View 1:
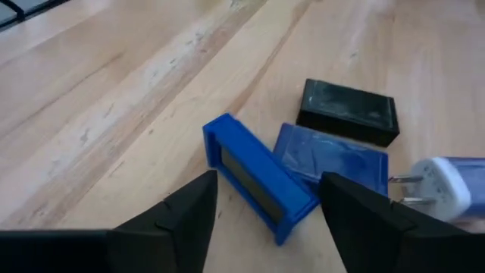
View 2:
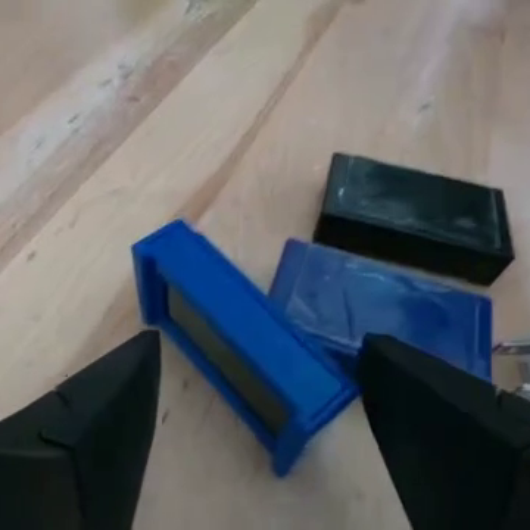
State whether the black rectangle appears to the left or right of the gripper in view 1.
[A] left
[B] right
B

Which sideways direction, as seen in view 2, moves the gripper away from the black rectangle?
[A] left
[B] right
A

